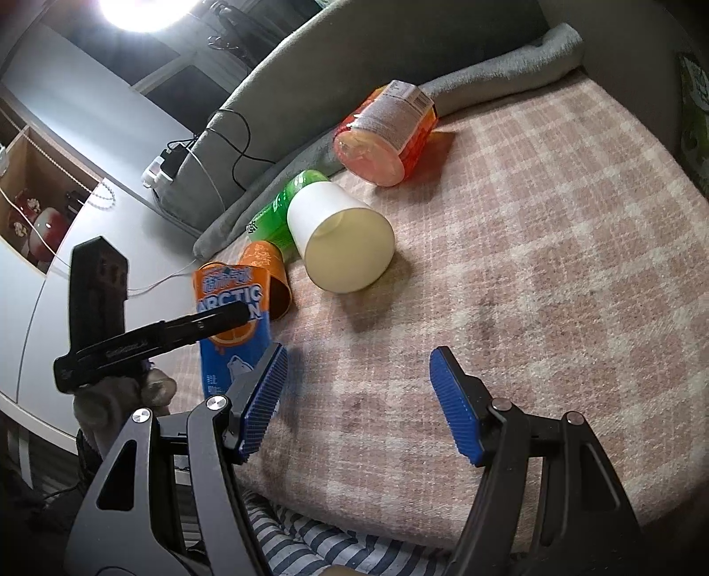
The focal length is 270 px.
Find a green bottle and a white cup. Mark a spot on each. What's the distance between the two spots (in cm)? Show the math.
Green bottle: at (269, 224), depth ≈ 31.2 cm
White cup: at (343, 239), depth ≈ 19.5 cm
Offset across the image ≈ 10.2 cm
Depth offset = 31.2 − 19.5 = 11.7 cm
Distance = √(offset across the image² + depth offset²) = √(10.2² + 11.7²) = 15.5 cm
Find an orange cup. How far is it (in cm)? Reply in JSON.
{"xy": [262, 254], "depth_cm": 29.0}
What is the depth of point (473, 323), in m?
0.154
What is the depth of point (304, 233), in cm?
19.7
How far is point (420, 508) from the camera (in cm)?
11.4
